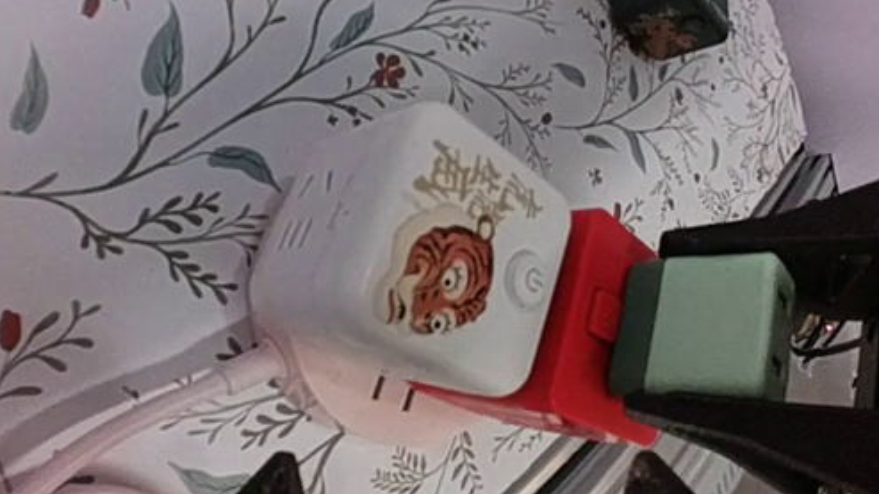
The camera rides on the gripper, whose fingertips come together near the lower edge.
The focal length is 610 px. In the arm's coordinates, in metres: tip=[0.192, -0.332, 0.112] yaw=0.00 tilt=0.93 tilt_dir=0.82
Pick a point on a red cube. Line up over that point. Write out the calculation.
Red cube: at (566, 396)
Where the gripper would land: (236, 396)
Error right in the image ~ 0.053 m
Error up in the image ~ 0.007 m
Image right, in the arm's axes = (cos(yaw), sin(yaw)) = (cos(0.00), sin(0.00)) = (1.000, 0.000)
Image up, in the arm's axes = (-sin(yaw), cos(yaw)) = (0.000, 1.000)
Move = error right * image right + error up * image up = 0.053 * (1.000, 0.000) + 0.007 * (0.000, 1.000) = (0.053, 0.007) m
New position = tip + move = (0.192, -0.332) + (0.053, 0.007) = (0.245, -0.325) m
Distance to move = sqrt(0.053**2 + 0.007**2) = 0.053 m
Lined up before the move (within 0.02 m)? 0.053 >= 0.02, so no
